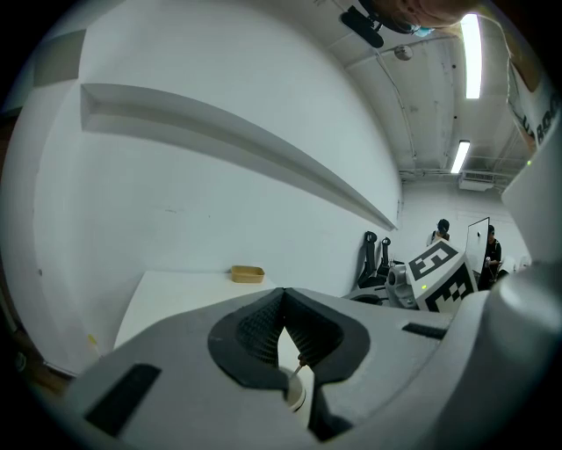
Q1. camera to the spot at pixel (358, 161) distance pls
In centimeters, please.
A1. It's 117.0 centimeters away.

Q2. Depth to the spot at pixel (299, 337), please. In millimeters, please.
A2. Roughly 78 millimeters from the viewpoint.

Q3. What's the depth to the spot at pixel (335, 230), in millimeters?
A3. Approximately 1267 millimeters.

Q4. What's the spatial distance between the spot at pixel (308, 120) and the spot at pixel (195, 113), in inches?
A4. roughly 25.5 inches

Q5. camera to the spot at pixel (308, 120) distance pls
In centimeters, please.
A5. About 71.3 centimeters from the camera.

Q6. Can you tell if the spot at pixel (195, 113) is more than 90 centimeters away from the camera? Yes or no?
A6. no

